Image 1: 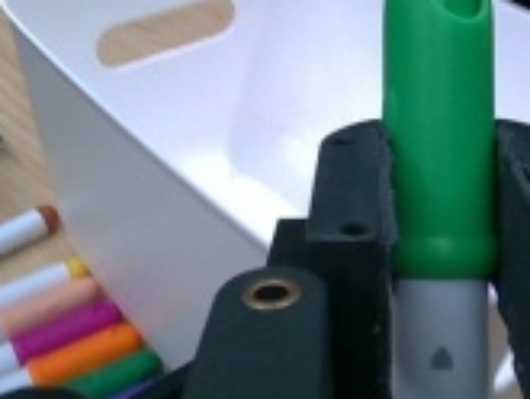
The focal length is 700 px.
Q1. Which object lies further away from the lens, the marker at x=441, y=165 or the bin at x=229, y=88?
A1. the bin

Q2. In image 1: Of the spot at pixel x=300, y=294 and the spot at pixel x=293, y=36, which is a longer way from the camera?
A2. the spot at pixel x=293, y=36

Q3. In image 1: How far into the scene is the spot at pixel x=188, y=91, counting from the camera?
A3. roughly 407 mm

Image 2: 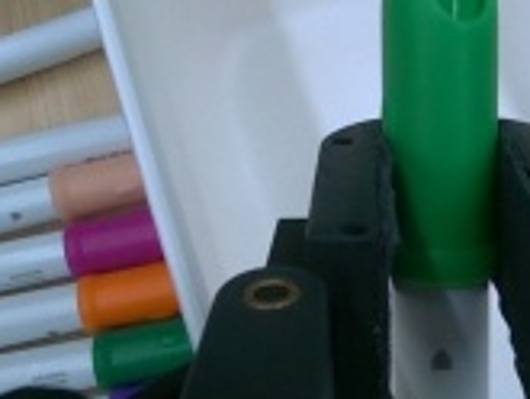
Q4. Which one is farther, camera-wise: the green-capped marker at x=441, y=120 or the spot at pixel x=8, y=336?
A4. the spot at pixel x=8, y=336

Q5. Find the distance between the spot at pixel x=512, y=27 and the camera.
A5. roughly 254 mm

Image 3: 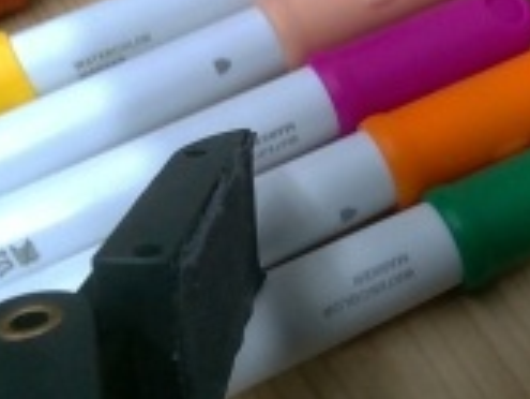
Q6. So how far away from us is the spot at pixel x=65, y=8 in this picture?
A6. roughly 159 mm

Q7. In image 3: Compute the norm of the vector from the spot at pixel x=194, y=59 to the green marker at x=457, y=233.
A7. roughly 57 mm

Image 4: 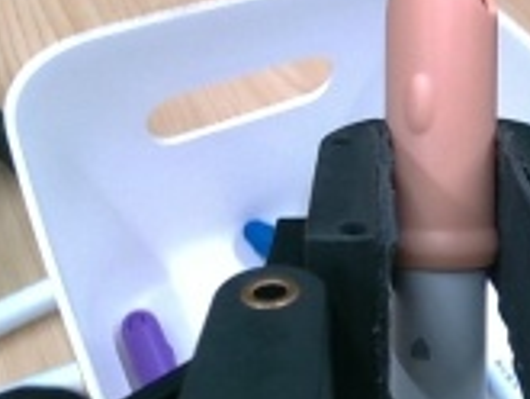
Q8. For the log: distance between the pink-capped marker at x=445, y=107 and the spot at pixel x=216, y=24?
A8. roughly 169 mm

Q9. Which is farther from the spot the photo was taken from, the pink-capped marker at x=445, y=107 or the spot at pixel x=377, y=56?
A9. the spot at pixel x=377, y=56

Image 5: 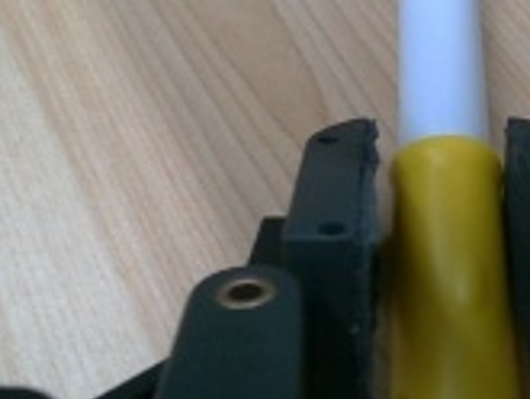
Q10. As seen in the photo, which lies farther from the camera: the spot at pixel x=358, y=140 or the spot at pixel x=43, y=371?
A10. the spot at pixel x=43, y=371

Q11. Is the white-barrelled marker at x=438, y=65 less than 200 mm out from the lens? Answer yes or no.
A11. yes

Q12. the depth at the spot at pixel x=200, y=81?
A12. roughly 131 mm

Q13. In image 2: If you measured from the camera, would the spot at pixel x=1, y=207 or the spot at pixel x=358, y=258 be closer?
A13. the spot at pixel x=358, y=258

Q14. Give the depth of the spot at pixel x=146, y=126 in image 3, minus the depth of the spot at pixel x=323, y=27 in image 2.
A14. -128 mm

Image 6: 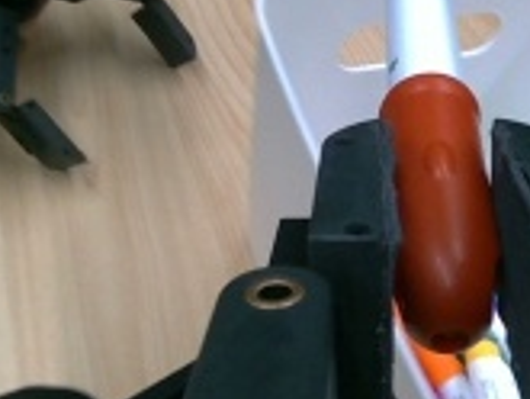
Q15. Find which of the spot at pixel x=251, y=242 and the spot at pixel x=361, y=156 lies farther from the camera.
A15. the spot at pixel x=251, y=242

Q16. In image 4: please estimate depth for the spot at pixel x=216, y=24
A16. roughly 256 mm

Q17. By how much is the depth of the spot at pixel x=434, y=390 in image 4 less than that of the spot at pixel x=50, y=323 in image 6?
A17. 214 mm

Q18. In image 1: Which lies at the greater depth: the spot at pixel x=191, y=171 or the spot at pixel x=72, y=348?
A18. the spot at pixel x=191, y=171

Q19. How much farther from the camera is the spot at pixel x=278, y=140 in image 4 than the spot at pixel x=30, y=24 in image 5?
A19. 178 mm

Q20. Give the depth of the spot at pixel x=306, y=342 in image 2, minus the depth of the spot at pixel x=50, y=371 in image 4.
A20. -253 mm

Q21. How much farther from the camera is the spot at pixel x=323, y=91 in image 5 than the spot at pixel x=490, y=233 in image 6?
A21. 33 mm

